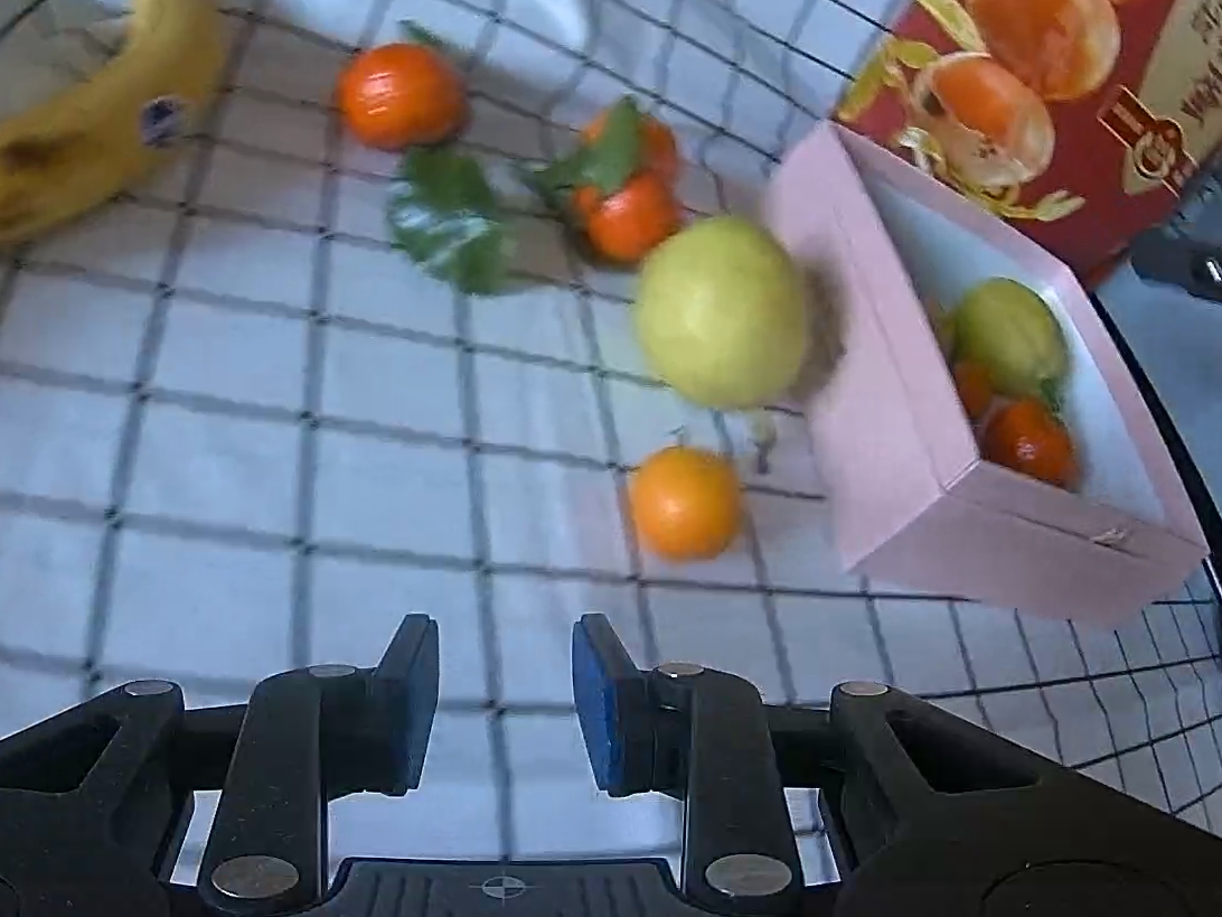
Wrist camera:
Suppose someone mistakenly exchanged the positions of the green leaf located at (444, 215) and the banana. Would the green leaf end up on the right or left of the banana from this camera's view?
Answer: left
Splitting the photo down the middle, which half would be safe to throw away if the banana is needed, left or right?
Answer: right
